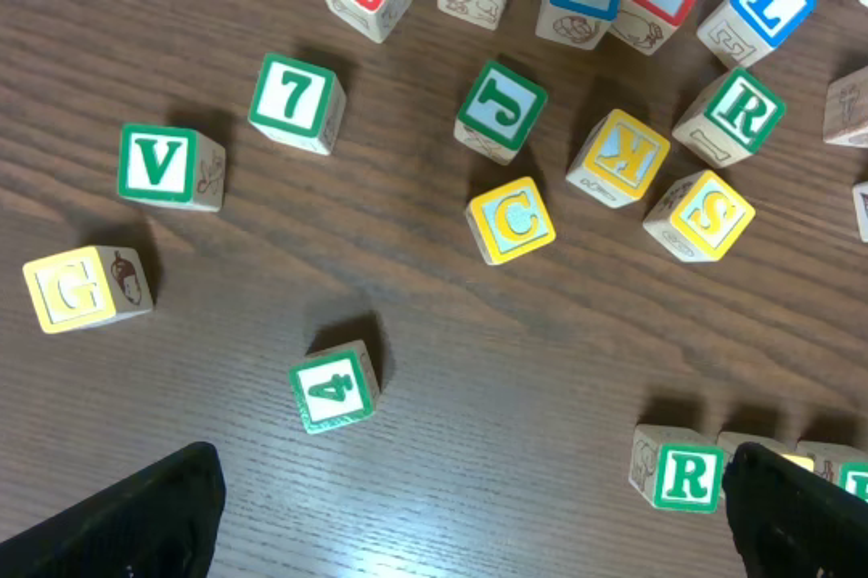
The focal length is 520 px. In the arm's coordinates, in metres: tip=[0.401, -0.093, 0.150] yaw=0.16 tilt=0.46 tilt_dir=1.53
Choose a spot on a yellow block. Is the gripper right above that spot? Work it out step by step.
Yellow block: pixel (68, 286)
Spot straight below the gripper: (435, 357)
Offset right in the picture ~ -0.150 m
Offset up in the picture ~ 0.033 m
Picture right, in the arm's axes = (cos(yaw), sin(yaw)) = (cos(0.16), sin(0.16)) = (0.987, 0.159)
Picture up, in the arm's axes = (-sin(yaw), cos(yaw)) = (-0.159, 0.987)
Move = offset right * picture right + offset up * picture up = -0.150 * (0.987, 0.159) + 0.033 * (-0.159, 0.987) = (-0.153, 0.009) m
New position = tip + move = (0.401, -0.093) + (-0.153, 0.009) = (0.248, -0.084) m
Length of the move = sqrt((-0.153)**2 + 0.009**2) = 0.153 m
Lined up (within 0.02 m)? 0.153 >= 0.02, so no
